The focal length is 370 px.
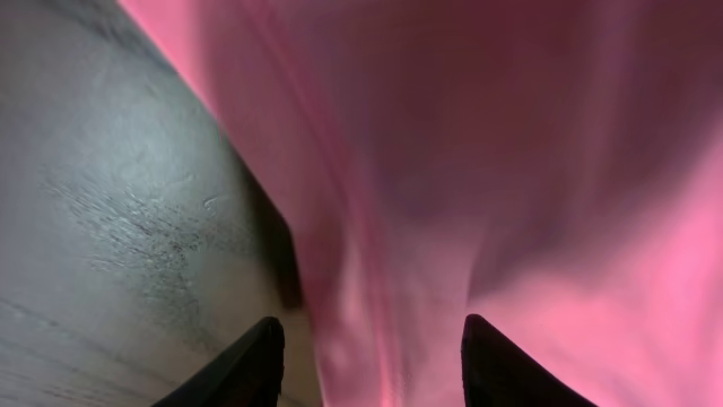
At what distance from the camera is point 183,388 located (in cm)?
6.0

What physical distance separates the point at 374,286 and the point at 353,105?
52 millimetres

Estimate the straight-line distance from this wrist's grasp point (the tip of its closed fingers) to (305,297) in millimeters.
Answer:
18

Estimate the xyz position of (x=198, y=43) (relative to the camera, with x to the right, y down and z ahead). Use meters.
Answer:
(-0.029, -0.028, 0.063)

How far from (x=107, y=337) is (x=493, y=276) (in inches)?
4.26

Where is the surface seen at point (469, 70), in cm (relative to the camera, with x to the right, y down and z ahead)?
(2.1, -2.7, 7.5)

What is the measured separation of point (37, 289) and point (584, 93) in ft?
0.437

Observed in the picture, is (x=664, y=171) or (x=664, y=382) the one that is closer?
(x=664, y=171)

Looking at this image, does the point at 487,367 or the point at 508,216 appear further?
the point at 508,216

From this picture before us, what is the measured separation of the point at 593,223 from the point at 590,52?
0.050 metres

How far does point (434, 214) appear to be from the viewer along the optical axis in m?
0.093

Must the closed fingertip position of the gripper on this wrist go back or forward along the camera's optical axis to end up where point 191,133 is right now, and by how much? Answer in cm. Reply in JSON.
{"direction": "back", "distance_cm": 2.4}

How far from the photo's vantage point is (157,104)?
67 mm

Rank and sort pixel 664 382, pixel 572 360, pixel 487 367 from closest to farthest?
pixel 487 367 → pixel 572 360 → pixel 664 382

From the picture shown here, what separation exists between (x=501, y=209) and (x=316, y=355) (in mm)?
72

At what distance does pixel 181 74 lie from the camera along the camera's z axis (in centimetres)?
6.5

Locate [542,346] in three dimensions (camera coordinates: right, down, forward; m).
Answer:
(0.066, 0.053, 0.135)

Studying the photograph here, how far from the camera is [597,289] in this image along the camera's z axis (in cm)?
12.2

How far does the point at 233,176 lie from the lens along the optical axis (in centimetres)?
7.7

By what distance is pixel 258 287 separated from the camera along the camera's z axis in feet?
0.314

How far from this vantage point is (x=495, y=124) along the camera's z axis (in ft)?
0.271

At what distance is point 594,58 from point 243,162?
0.078 meters

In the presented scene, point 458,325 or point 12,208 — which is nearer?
point 12,208

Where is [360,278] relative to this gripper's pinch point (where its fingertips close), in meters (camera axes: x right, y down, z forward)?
(0.000, -0.013, 0.006)

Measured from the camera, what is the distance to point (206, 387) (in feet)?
0.198

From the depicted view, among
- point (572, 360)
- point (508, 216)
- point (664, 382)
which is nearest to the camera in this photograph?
point (508, 216)

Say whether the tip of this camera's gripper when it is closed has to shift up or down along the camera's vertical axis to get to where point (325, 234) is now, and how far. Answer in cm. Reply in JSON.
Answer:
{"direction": "up", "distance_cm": 2.6}
